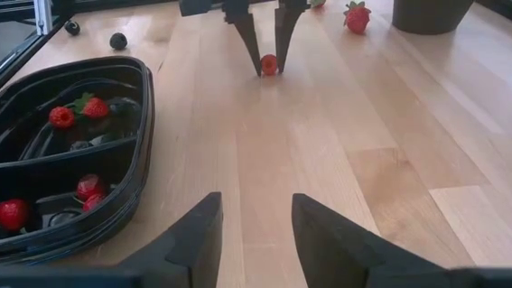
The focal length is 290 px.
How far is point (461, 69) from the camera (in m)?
0.322
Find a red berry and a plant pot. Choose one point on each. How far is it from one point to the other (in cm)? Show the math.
Red berry: at (11, 212), depth ≈ 21.2 cm
Plant pot: at (424, 17), depth ≈ 37.3 cm
Gap in the image plane ≈ 46.6 cm
Depth gap = 37.3 − 21.2 = 16.1 cm
Distance = √(gap in the image plane² + depth gap²) = √(46.6² + 16.1²) = 49.3 cm
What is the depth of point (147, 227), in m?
0.219
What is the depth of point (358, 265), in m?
0.062
